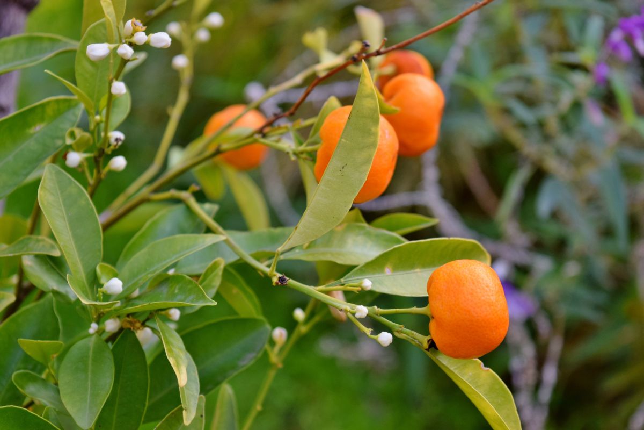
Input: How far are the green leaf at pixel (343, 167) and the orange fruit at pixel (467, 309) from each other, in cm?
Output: 7.7 centimeters
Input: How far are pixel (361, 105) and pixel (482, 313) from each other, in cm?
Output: 9.9 centimeters
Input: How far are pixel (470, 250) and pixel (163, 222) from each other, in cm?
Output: 15.8 centimeters
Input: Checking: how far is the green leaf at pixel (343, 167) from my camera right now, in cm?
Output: 37.7 centimeters
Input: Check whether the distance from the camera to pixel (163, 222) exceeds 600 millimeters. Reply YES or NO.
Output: NO
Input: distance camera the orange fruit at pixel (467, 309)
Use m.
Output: 0.372 meters
